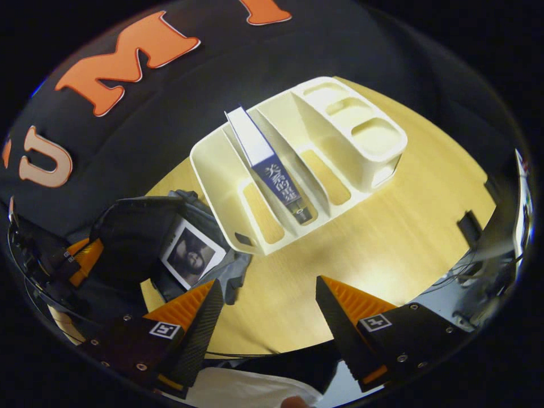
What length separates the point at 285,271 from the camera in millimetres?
343

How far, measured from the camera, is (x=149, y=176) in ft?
2.019

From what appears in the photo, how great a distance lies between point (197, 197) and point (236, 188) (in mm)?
162

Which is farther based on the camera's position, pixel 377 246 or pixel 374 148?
pixel 377 246

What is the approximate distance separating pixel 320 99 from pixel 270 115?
11.1 cm

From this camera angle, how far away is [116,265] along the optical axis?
0.265 metres

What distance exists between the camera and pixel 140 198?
26.4 centimetres

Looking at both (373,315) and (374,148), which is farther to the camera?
(374,148)

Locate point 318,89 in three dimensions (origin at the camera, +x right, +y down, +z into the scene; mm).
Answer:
(97, -261, 287)

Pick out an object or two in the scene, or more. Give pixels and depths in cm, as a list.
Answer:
- bookshelf (214, 170): 38.7 cm
- book (276, 172): 19.6 cm
- bench (407, 227): 28.6 cm

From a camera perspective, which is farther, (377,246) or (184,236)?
(184,236)

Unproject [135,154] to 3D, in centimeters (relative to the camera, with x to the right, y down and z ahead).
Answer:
(-48.2, -20.5, 49.0)

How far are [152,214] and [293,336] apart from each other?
1.348 ft

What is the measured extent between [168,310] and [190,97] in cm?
58.5

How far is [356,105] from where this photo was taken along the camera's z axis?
0.259 meters

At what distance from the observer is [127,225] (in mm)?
262

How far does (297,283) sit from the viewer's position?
32.4 cm

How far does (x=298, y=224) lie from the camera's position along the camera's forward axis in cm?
37.4
